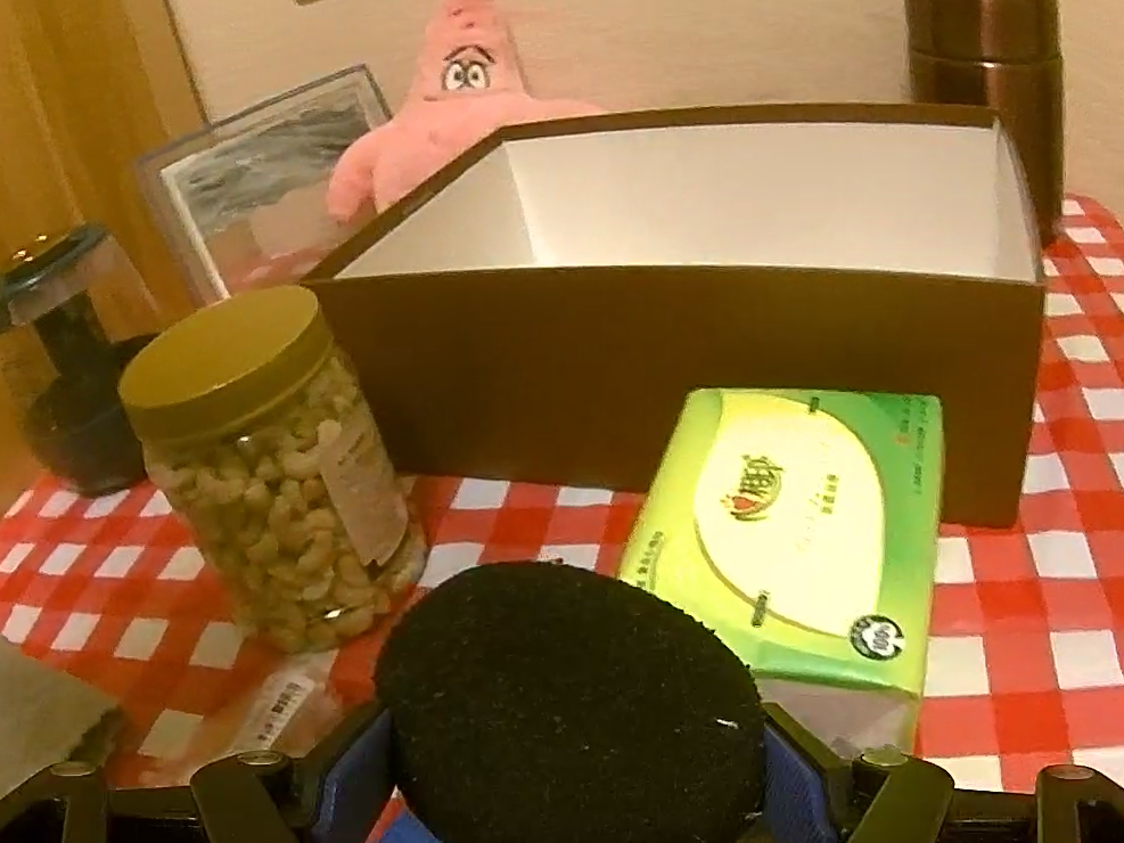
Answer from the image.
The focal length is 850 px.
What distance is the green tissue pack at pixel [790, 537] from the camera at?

Roughly 9.7 in

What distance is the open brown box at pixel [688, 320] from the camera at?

Roughly 13.0 in

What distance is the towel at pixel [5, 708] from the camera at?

Roughly 13.8 in

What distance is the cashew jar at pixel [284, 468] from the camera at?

Roughly 12.8 in

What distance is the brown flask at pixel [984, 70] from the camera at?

Roughly 17.9 in

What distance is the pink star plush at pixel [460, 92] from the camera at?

Roughly 23.2 in

